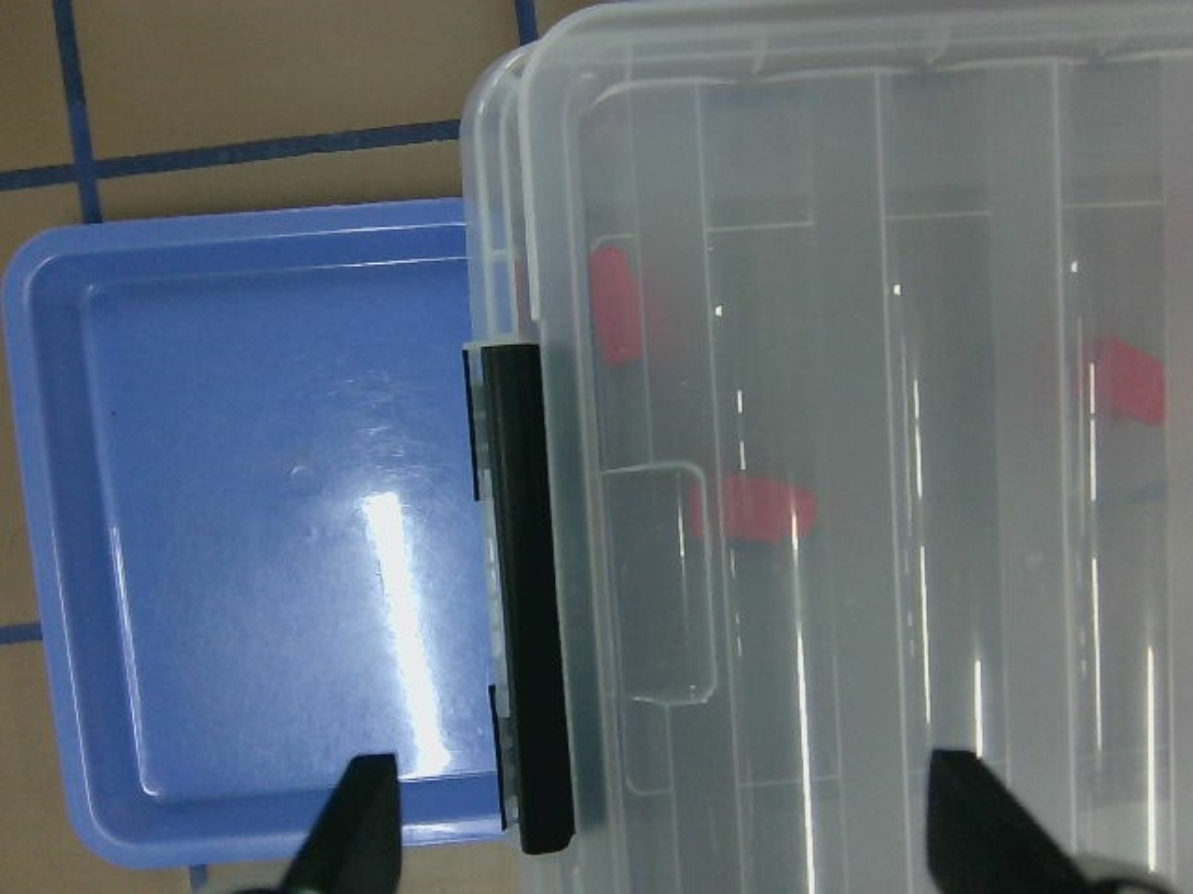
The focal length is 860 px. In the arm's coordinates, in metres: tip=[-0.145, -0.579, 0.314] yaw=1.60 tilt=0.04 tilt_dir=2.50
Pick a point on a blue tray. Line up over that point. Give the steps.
Blue tray: at (237, 392)
Spot straight below the gripper: (609, 514)
Gap right in the image ≈ -0.197 m
Gap up in the image ≈ 0.068 m
Image right, in the arm's axes = (cos(yaw), sin(yaw)) = (cos(1.60), sin(1.60)) = (-0.029, 1.000)
Image up, in the arm's axes = (-sin(yaw), cos(yaw)) = (-1.000, -0.029)
Move = gap right × image right + gap up × image up = -0.197 × (-0.029, 1.000) + 0.068 × (-1.000, -0.029) = (-0.062, -0.199) m
New position = tip + move = (-0.145, -0.579) + (-0.062, -0.199) = (-0.207, -0.778) m
Length of the move = √((-0.062)² + (-0.199)²) = 0.208 m
Lined up before the move (within 0.02 m)? 0.208 ≥ 0.02, so no
